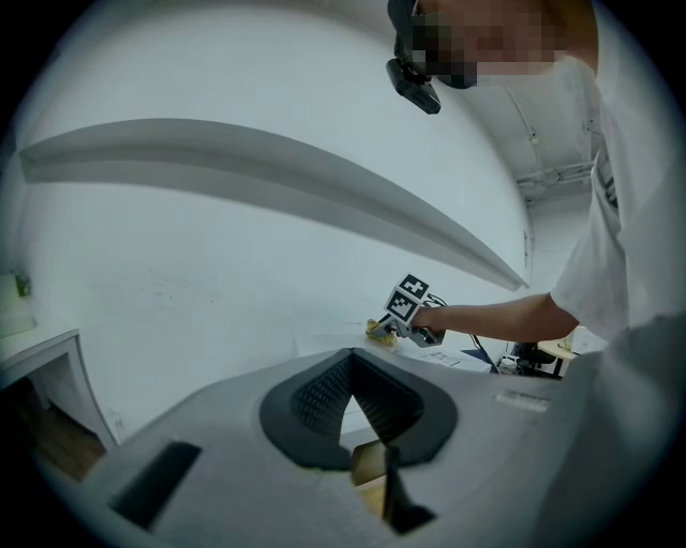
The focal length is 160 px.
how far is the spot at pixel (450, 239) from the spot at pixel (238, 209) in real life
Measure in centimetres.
around 108.0cm
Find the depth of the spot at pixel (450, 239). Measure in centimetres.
around 88.0cm
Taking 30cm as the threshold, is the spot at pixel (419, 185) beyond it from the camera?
yes
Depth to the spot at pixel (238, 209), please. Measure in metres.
around 0.442m
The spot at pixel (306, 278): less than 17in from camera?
no
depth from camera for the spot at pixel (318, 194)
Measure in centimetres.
around 55.1cm
